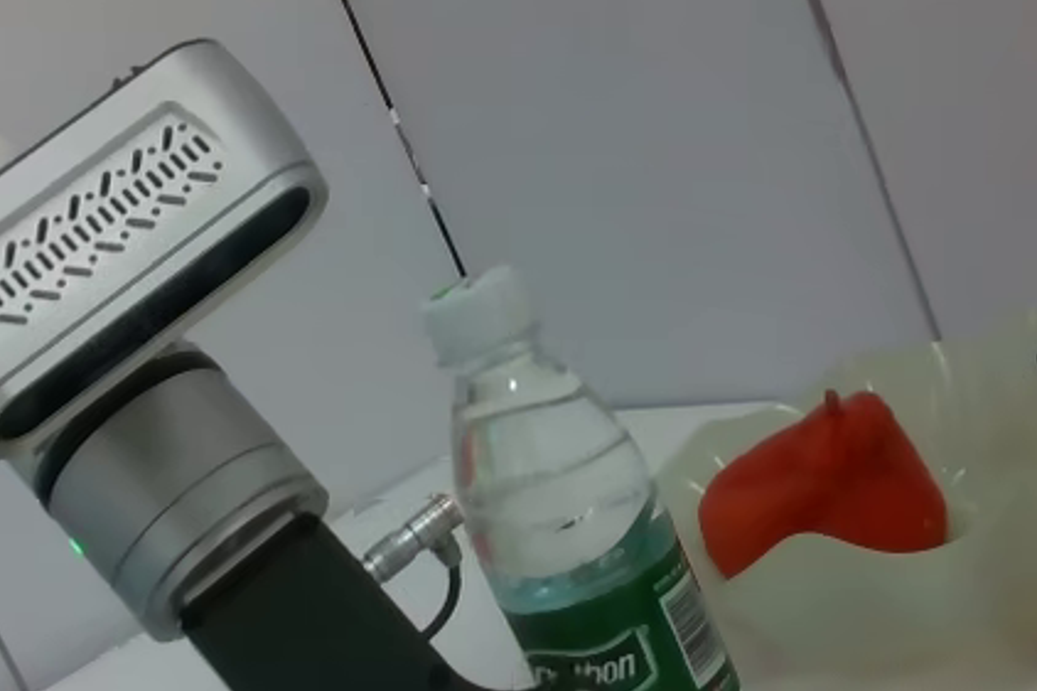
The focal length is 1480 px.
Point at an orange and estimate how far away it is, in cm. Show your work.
Location: (836, 500)
Edge pixels: (702, 494), (924, 465)
Size in pixels = sqrt((924 - 702)^2 + (494 - 465)^2) = 224 px
Physical size ≈ 8.1 cm
Distance = focal length * physical size / size in pixels = 1480 * 8.1 / 224 = 53.5 cm
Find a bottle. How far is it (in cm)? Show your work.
Location: (590, 586)
Edge pixels: (482, 567), (656, 494)
Size in pixels = sqrt((656 - 482)^2 + (567 - 494)^2) = 189 px
Physical size ≈ 5.8 cm
Distance = focal length * physical size / size in pixels = 1480 * 5.8 / 189 = 45.4 cm
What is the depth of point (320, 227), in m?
1.05
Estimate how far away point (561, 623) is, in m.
0.45
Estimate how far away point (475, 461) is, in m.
0.45
